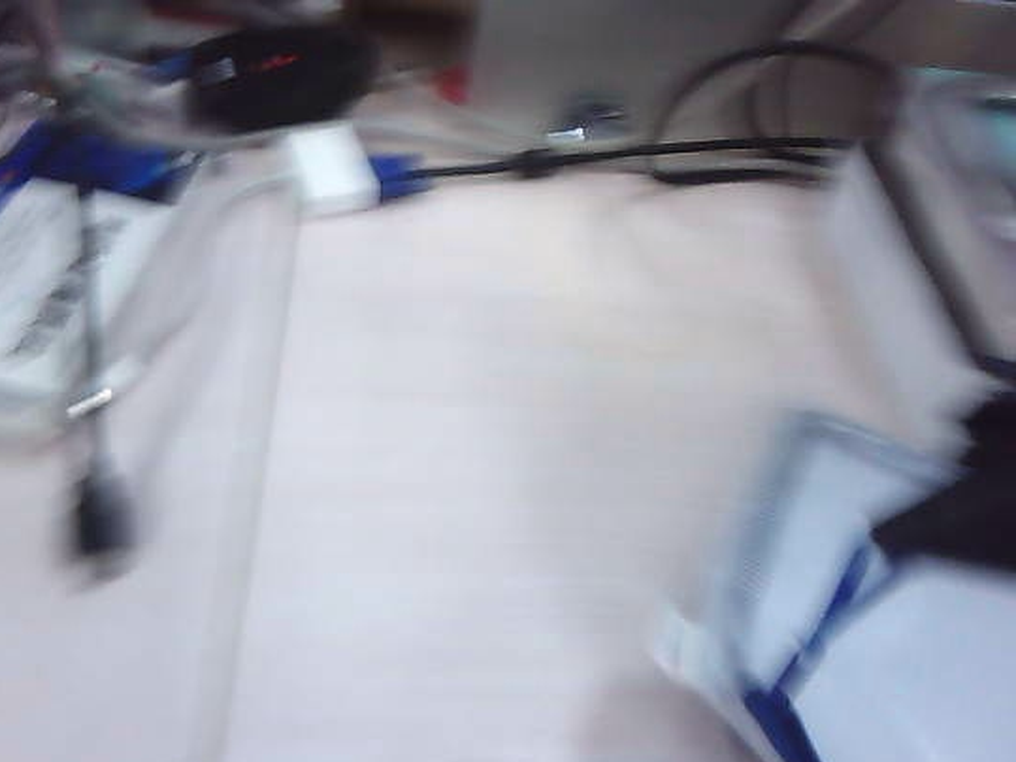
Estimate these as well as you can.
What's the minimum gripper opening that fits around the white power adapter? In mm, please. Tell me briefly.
It measures about 43mm.

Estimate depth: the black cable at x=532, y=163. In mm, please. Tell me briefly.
511mm from the camera.

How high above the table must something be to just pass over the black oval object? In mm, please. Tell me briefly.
Its top is 43mm up.

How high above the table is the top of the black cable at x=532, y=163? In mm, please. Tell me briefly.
Its top is 19mm up.

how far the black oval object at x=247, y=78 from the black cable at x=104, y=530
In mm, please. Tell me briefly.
I get 289mm.

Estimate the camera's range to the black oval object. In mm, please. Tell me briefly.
Around 484mm.

